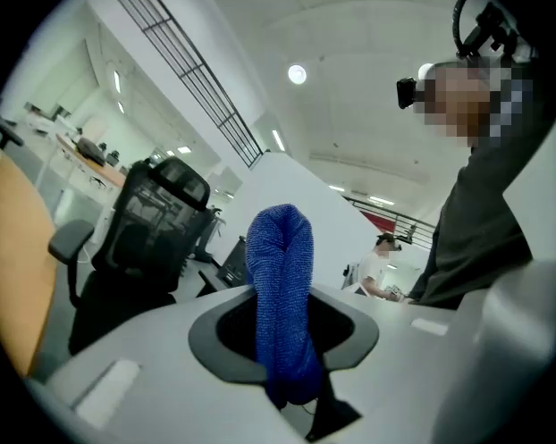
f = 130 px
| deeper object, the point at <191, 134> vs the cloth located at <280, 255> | The point at <191, 134> |
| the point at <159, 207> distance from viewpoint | 0.55m |
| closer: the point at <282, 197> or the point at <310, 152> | The point at <282, 197> |
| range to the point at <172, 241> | 0.61m |
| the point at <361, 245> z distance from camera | 2.05m |
